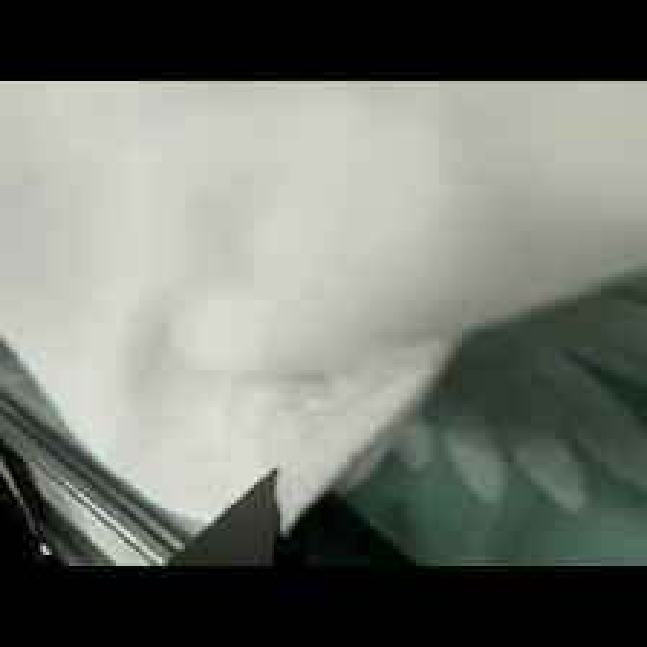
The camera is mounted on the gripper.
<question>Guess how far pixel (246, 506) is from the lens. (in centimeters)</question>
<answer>about 16.2 centimeters</answer>
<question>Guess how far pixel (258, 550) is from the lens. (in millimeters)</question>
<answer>about 138 millimeters</answer>
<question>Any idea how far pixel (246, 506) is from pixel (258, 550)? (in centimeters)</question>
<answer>about 2.4 centimeters</answer>
